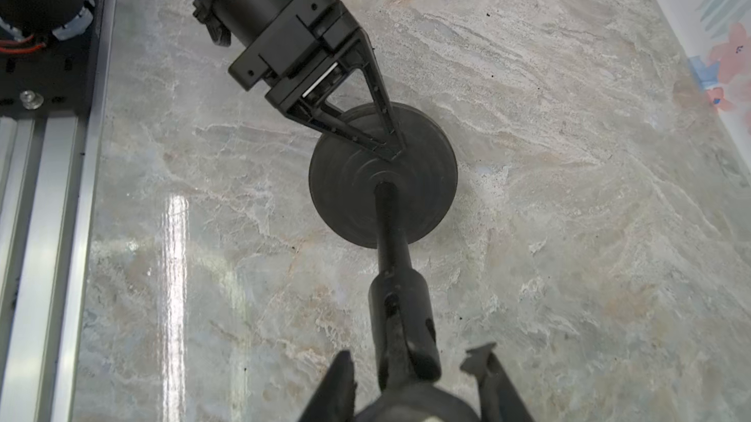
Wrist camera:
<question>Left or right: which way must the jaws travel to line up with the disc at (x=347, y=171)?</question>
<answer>left</answer>
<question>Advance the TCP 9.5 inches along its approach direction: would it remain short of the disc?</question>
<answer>no</answer>
